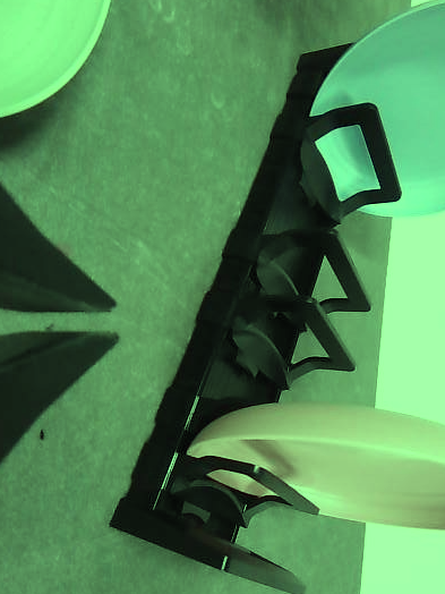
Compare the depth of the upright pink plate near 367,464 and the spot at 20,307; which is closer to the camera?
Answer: The spot at 20,307
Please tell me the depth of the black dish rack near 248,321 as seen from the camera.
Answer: ~35.4 cm
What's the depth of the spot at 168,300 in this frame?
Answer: ~32.2 cm
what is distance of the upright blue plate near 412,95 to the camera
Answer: ~42.6 cm
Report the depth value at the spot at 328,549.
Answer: ~57.6 cm
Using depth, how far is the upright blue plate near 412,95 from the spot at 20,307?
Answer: ~41.3 cm
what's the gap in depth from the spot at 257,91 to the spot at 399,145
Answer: ~6.6 cm
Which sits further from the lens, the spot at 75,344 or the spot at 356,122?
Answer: The spot at 356,122
